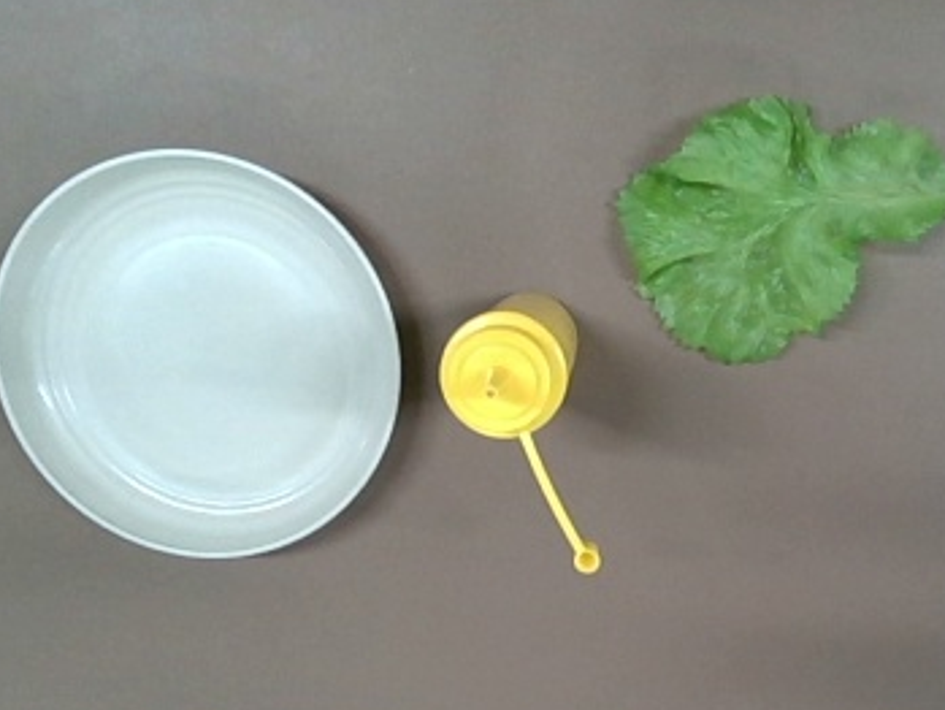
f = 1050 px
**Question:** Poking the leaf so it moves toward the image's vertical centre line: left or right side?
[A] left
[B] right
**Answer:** [B]

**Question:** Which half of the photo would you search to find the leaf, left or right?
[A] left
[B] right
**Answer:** [B]

